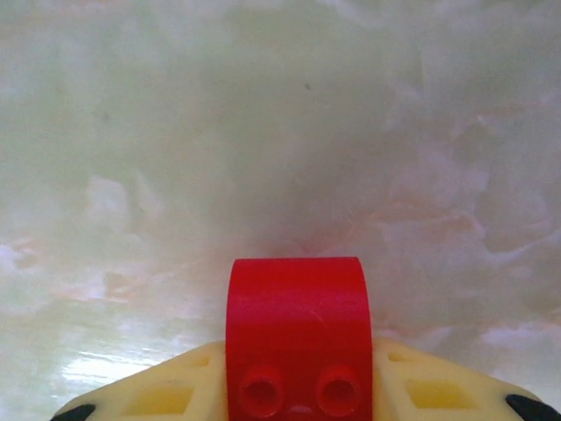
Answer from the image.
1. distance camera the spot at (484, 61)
Around 4.1 inches.
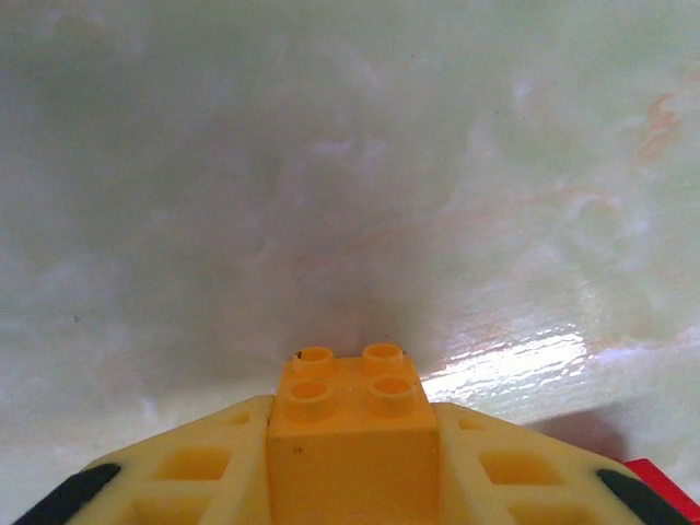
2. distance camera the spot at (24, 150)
Around 3.6 inches.
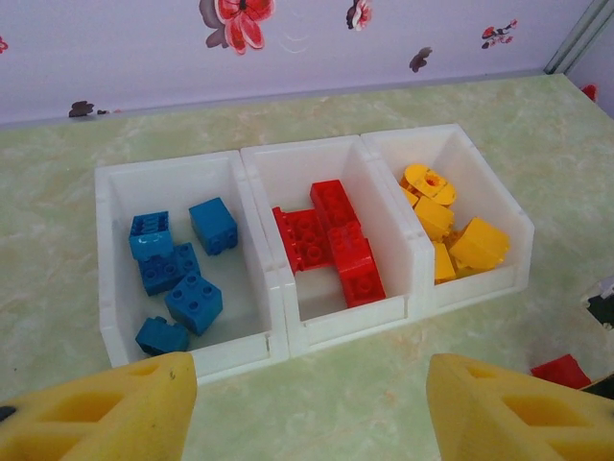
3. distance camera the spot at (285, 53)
Around 19.6 inches.
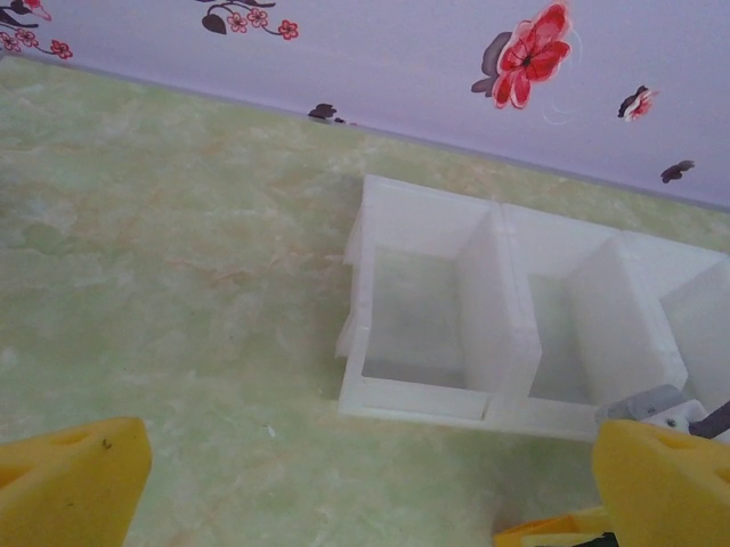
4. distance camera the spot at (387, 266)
Around 16.3 inches.
